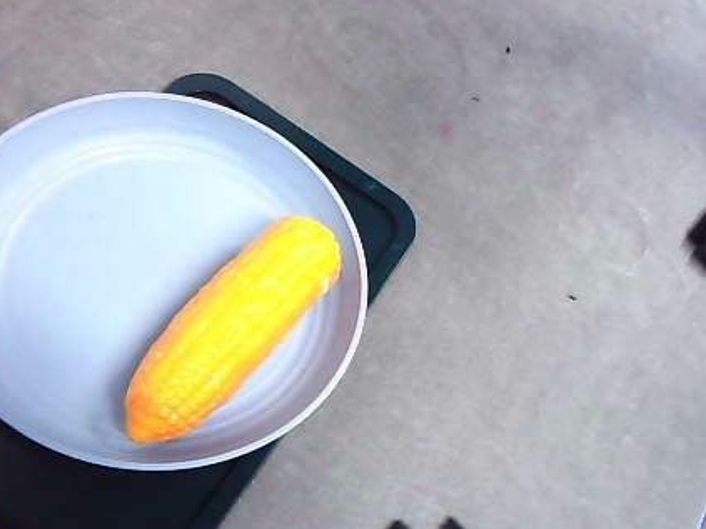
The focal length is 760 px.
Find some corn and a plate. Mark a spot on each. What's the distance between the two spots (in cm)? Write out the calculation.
Corn: pixel (242, 314), depth ≈ 35.9 cm
Plate: pixel (87, 222), depth ≈ 39.4 cm
Gap across the image ≈ 10.1 cm
Depth gap = 39.4 − 35.9 = 3.5 cm
Straight-line distance = √(gap across the image² + depth gap²) = √(10.1² + 3.5²) = 10.7 cm
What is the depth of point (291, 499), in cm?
37.9
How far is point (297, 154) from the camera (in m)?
0.41
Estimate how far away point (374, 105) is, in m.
0.48
